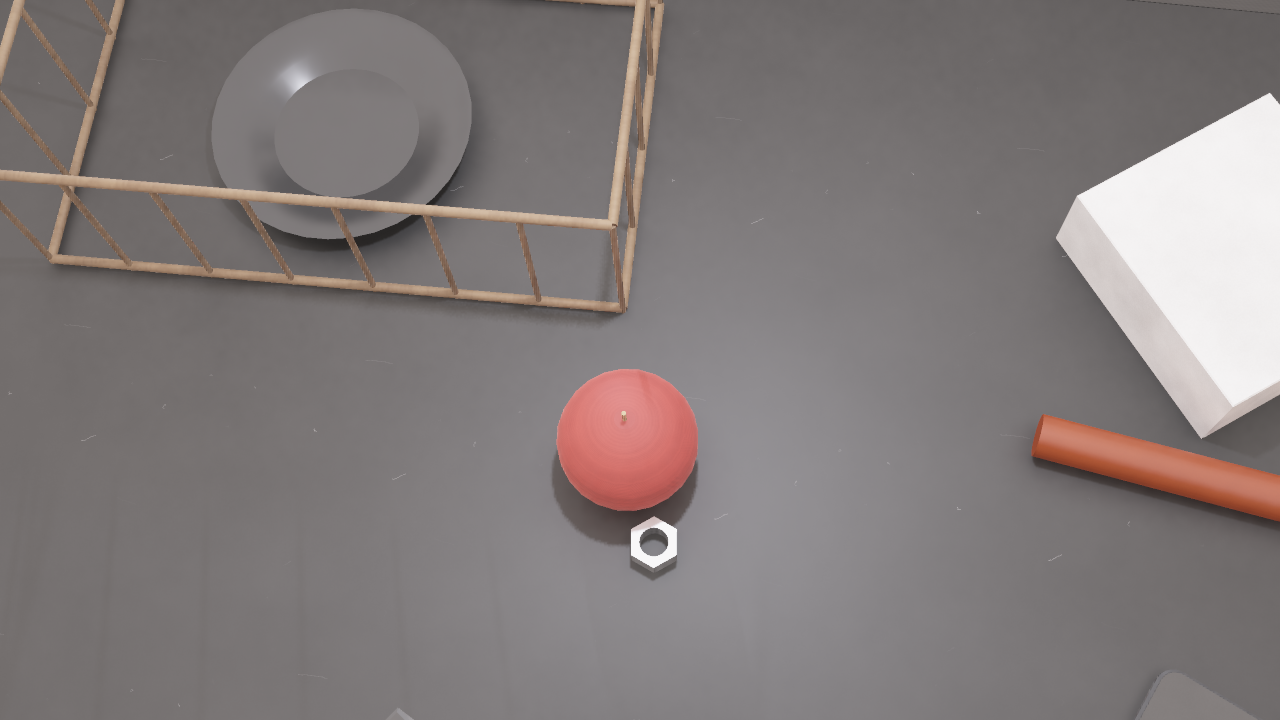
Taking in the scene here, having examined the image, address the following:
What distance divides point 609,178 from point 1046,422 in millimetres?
304

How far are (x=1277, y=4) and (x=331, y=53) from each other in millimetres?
918

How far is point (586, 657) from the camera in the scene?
85.0cm

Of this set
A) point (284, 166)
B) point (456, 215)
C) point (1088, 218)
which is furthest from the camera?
point (284, 166)

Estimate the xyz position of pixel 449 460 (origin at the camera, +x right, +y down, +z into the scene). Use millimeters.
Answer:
(-111, 59, 894)

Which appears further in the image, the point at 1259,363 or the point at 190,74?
the point at 190,74

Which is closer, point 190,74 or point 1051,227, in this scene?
point 1051,227

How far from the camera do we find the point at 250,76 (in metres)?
0.97

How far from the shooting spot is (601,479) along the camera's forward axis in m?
0.82

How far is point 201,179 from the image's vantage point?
96.6 cm

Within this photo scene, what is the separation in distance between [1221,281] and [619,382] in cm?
34.1

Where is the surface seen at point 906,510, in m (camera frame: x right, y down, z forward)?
(0.152, 0.086, 0.873)

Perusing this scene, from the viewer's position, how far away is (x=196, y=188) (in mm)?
828

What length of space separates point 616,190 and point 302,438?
24.6cm

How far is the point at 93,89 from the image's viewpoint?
985 mm

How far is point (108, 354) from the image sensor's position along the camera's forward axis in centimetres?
92.6

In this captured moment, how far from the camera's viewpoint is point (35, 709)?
0.85 metres

